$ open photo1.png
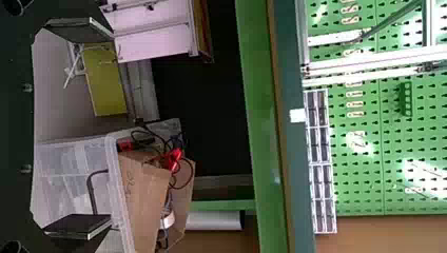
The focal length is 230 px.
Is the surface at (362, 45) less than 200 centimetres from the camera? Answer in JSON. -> {"result": true}
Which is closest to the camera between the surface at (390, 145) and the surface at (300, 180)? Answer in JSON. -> {"result": "surface at (300, 180)"}
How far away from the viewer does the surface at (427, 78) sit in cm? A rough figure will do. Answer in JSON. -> {"result_cm": 105}
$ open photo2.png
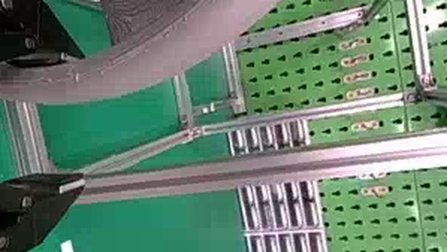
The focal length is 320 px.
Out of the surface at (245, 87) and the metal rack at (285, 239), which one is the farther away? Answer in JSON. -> {"result": "surface at (245, 87)"}
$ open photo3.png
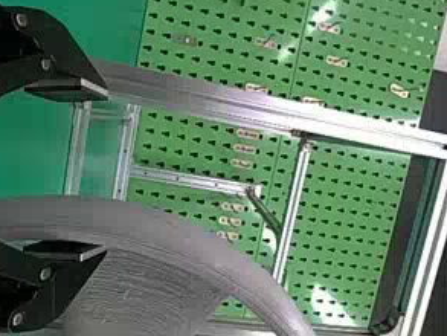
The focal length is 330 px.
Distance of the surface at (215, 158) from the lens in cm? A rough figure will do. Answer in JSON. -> {"result_cm": 109}
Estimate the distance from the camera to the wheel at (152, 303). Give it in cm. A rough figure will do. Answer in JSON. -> {"result_cm": 18}
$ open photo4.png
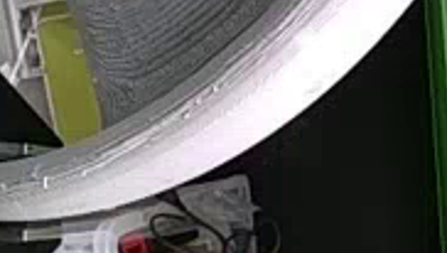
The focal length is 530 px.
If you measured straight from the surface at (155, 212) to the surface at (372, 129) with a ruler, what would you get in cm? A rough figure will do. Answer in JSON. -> {"result_cm": 59}
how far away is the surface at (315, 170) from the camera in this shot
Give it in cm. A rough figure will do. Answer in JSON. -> {"result_cm": 123}
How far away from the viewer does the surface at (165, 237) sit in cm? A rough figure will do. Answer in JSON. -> {"result_cm": 84}
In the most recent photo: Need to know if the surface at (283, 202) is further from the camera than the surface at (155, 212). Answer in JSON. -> {"result": true}
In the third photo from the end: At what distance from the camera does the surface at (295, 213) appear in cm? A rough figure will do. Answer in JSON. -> {"result_cm": 90}
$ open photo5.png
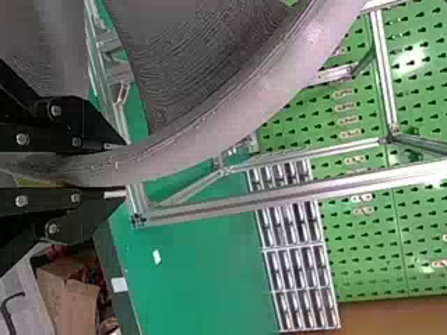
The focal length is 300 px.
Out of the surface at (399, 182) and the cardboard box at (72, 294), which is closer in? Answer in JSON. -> {"result": "surface at (399, 182)"}
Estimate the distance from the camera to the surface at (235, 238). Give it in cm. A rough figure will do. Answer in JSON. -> {"result_cm": 83}
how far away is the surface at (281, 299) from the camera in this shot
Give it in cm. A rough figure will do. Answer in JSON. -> {"result_cm": 109}
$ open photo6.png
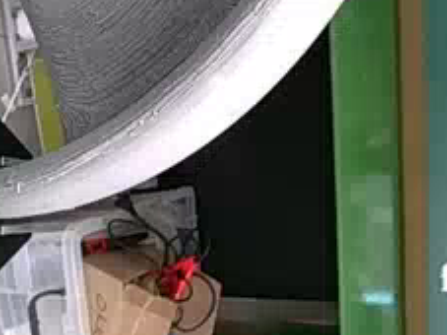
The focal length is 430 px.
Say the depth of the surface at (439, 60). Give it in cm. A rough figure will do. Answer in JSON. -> {"result_cm": 28}
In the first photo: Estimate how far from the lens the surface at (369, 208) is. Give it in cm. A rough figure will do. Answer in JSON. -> {"result_cm": 116}
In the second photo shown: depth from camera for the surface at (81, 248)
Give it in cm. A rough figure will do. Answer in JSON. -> {"result_cm": 34}
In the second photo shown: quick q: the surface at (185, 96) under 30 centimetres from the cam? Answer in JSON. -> {"result": false}
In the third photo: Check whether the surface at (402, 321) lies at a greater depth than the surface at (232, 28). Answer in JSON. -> {"result": false}
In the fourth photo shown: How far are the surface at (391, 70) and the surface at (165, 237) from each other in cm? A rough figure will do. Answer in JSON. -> {"result_cm": 65}
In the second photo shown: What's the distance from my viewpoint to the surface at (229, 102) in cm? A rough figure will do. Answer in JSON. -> {"result_cm": 98}
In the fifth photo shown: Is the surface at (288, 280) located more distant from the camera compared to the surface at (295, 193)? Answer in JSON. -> {"result": true}
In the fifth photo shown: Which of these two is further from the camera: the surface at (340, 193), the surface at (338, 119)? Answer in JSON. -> {"result": "surface at (338, 119)"}
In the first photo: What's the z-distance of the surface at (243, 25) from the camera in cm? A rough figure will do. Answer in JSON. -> {"result_cm": 45}
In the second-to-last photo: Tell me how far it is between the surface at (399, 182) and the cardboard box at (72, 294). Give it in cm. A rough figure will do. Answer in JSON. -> {"result_cm": 85}
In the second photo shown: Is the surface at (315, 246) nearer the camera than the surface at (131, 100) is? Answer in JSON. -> {"result": false}
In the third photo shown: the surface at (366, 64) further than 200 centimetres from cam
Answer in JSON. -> {"result": false}
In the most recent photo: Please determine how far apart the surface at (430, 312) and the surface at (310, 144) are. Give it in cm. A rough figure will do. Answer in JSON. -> {"result_cm": 93}
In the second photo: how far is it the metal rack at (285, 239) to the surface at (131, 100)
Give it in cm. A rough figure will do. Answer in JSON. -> {"result_cm": 65}
